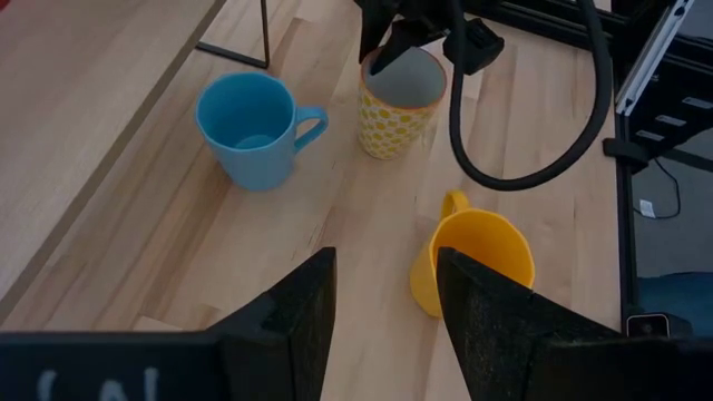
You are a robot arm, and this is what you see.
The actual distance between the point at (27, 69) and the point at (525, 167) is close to 48.3 centimeters.
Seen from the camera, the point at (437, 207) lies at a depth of 41.2 centimeters.
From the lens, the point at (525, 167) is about 45.1 centimeters away.
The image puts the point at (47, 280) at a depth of 32.7 centimeters.
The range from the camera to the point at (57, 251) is 33.8 centimeters.
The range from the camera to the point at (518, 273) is 30.0 centimeters.
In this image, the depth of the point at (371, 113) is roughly 34.9 centimeters.
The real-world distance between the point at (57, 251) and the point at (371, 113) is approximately 32.6 centimeters.
